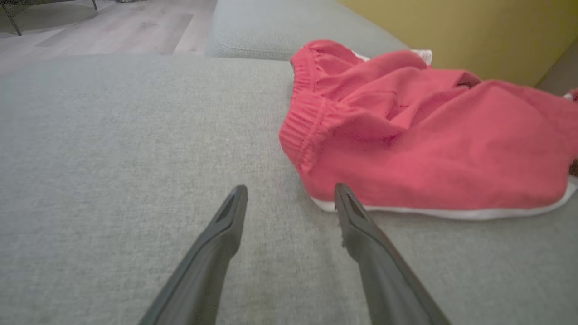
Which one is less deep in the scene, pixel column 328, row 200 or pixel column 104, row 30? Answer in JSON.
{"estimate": "pixel column 328, row 200"}
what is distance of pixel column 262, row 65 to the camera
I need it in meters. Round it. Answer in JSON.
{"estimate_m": 0.29}
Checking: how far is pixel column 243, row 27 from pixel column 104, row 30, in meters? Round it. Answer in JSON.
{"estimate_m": 1.45}
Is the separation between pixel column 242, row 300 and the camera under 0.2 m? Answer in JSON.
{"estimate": true}
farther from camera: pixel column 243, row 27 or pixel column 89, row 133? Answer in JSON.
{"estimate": "pixel column 243, row 27"}
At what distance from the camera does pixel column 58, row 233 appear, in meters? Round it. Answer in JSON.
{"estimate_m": 0.10}
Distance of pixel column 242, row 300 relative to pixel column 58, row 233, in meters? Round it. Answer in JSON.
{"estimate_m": 0.10}
